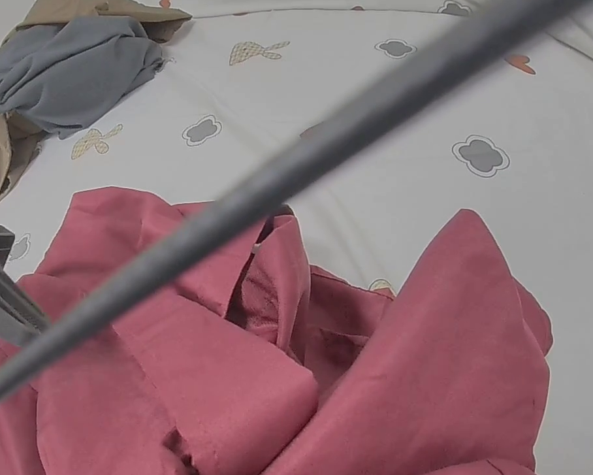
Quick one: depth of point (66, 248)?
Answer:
274 mm
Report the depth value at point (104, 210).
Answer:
288 mm
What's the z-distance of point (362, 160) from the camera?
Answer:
304 mm
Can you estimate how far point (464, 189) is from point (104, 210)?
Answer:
307 mm
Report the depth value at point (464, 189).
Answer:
274 mm
